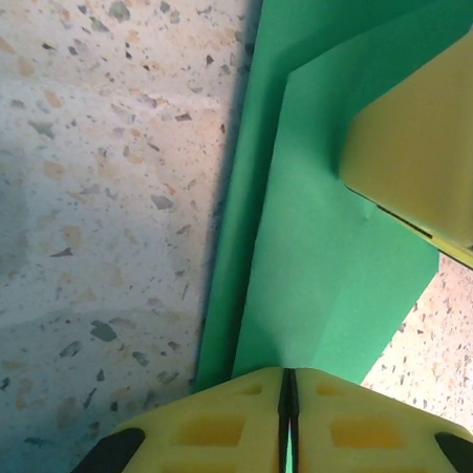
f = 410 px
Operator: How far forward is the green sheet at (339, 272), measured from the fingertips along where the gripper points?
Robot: 0.026m.
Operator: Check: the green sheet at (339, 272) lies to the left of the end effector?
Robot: No.
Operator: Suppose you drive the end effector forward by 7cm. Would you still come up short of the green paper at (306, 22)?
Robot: No.
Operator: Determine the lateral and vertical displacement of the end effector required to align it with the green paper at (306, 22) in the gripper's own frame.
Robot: 0.003m right, 0.074m up.
